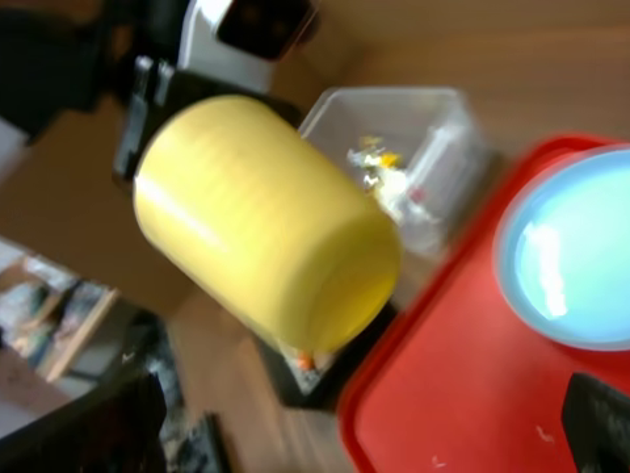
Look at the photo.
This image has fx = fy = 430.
The red tray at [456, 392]: how far in front of the fingers, along the direction the hand points? I'd say 234 millimetres.
In the left-right direction, how far is the red tray from the fingers? 90 millimetres to the right, roughly.
The glossy round plate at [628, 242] sits on which side of the fingers, left or right? Right, that's it.
how far forward along the approach axis is the glossy round plate relative to the finger tips Roughly 249 millimetres ahead of the tips.
What's the vertical misalignment between the gripper heading and the red tray, seen in the wrist cam? Around 232 millimetres down, I think.
